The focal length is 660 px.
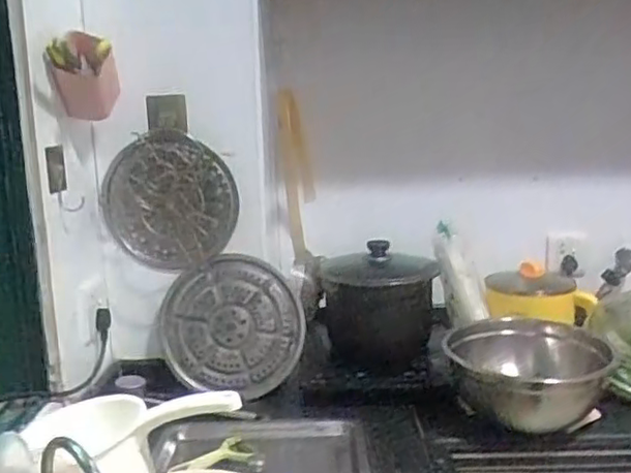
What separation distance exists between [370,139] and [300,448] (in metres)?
0.727

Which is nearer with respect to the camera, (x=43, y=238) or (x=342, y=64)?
(x=43, y=238)

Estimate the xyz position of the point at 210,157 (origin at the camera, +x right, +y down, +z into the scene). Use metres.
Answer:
(-0.167, -0.126, 1.050)

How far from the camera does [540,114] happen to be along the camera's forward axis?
4.985ft

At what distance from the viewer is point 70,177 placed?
912 mm

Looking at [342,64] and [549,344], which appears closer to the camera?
[549,344]

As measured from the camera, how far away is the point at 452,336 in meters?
1.057

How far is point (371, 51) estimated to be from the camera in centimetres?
124.6

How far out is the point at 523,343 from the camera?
105.2 cm

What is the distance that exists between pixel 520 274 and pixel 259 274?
19.78 inches

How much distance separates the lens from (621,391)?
3.309 ft

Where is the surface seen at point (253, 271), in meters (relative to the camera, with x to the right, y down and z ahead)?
(-0.104, 0.058, 1.110)

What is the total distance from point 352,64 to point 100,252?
0.584 meters

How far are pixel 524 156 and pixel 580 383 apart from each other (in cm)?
82.2

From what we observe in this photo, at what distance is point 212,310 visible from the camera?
1.112 m

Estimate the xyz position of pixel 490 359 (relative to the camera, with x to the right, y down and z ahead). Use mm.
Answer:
(276, 194, 1038)

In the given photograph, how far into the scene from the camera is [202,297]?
43.89 inches

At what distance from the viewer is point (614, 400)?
3.237 ft

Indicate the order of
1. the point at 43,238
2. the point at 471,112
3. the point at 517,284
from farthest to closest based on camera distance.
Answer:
the point at 471,112 > the point at 517,284 > the point at 43,238

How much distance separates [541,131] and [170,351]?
1.003m

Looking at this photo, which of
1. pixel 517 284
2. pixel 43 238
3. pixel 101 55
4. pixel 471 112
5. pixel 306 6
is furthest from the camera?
pixel 471 112

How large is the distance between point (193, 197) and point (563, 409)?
642 mm

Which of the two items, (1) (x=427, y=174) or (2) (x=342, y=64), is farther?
(1) (x=427, y=174)
